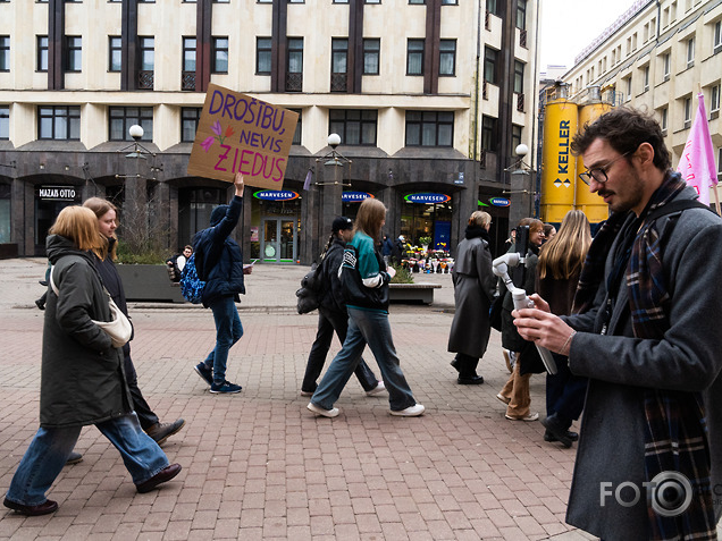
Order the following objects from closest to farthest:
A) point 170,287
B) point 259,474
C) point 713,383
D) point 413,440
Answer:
point 713,383, point 259,474, point 413,440, point 170,287

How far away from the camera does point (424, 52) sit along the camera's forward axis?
102 feet

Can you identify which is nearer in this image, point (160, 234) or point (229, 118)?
point (229, 118)

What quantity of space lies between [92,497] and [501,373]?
529cm

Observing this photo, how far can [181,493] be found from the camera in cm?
391

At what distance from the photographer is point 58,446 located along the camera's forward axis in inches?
139

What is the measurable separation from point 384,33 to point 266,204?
10.7m

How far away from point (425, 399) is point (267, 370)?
228 cm

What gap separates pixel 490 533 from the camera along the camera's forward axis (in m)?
3.46

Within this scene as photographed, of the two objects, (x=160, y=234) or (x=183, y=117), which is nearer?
(x=160, y=234)

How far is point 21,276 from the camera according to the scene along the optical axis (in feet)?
71.0

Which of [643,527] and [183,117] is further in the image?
[183,117]

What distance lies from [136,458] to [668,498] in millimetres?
3110

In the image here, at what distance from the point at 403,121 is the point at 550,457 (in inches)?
1107

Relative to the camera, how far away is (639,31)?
4658cm

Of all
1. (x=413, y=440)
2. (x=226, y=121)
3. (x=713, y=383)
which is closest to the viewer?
(x=713, y=383)

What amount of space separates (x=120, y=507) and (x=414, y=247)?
88.8 ft

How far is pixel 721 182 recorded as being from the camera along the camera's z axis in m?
33.2

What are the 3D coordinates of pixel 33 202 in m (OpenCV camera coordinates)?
(-17.68, -3.68, 32.48)

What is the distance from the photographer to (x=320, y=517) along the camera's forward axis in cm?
361

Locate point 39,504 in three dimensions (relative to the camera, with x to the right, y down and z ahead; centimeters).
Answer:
(-190, 138, 355)

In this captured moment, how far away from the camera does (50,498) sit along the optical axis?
3.82 metres

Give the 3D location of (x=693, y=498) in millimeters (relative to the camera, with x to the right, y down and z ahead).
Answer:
(956, 657, 1746)
